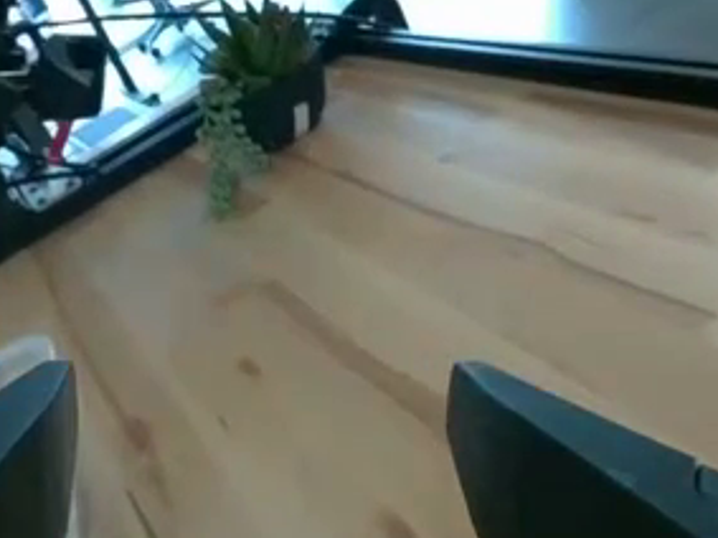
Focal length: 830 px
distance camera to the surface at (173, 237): 24.6 inches.
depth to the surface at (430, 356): 15.4 inches.
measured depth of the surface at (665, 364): 13.4 inches.
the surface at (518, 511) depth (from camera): 3.7 inches.
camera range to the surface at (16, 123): 21.4 inches.
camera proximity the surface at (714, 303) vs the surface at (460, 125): The surface at (714, 303).
